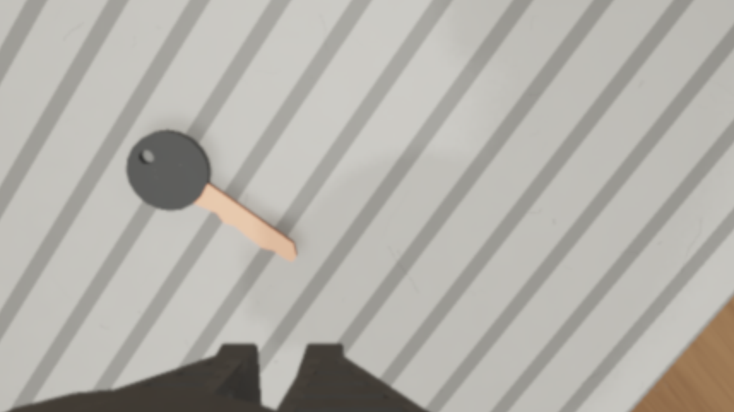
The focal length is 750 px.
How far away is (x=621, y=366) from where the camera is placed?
22.6 centimetres

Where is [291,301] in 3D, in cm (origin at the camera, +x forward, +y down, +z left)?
(22.8, 2.9, 2.2)

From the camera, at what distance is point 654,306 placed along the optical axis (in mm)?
220

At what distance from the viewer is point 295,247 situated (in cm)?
22.1

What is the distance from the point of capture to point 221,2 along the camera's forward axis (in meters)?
0.206

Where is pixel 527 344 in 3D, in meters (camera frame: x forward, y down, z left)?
(0.226, 0.042, -0.049)

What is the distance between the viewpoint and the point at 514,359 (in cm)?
22.8

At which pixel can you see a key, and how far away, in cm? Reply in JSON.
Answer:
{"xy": [192, 185], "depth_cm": 21.6}

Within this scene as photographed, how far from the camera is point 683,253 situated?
215 mm

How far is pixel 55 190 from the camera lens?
0.733ft

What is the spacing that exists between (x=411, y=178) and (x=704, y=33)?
3.51 inches

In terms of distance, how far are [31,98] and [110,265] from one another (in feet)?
0.169

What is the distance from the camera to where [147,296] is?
0.756 ft

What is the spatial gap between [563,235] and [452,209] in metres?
0.033
